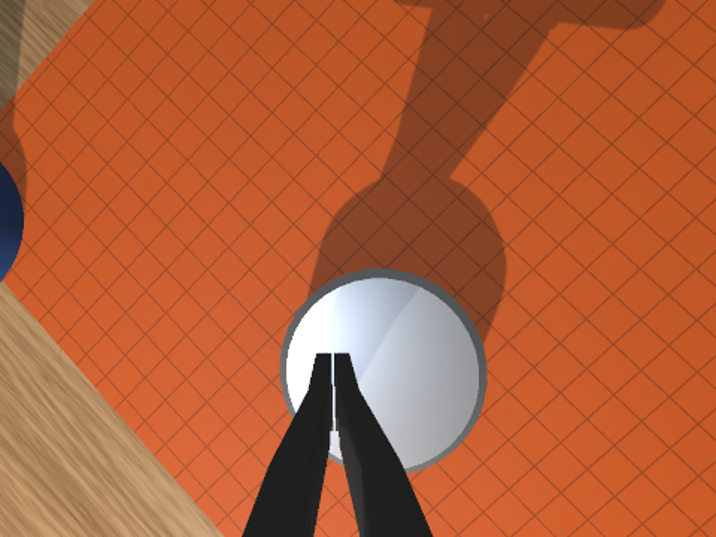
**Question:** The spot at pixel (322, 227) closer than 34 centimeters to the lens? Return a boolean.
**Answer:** True

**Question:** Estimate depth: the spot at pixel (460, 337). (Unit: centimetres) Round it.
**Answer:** Approximately 17 centimeters

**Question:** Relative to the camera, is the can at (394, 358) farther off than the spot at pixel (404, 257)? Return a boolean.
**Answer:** False

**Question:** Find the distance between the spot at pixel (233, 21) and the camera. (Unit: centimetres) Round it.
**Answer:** Approximately 21 centimeters

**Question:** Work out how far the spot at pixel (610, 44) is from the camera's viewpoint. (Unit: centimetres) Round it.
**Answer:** Approximately 20 centimeters

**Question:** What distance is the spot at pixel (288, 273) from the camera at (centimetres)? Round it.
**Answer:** Approximately 21 centimeters

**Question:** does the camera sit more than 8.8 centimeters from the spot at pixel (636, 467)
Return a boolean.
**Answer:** True

